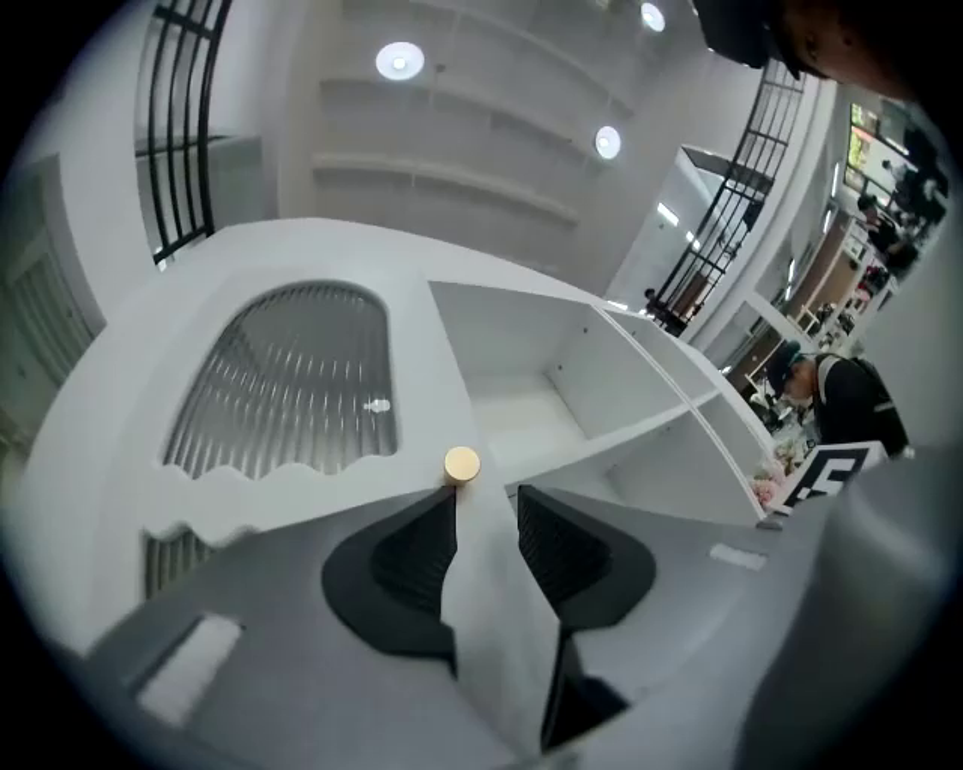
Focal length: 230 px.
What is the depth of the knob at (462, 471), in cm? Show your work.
Real size: about 2.1 cm
Edges: (462, 447), (462, 485)
Size in the image = 485 - 447 = 38 px
Depth = focal length * real size / size in the image = 230 * 2.1 / 38 = 12.7 cm
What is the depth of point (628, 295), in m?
4.927
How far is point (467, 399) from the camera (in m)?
0.173
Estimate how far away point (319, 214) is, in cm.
273.4
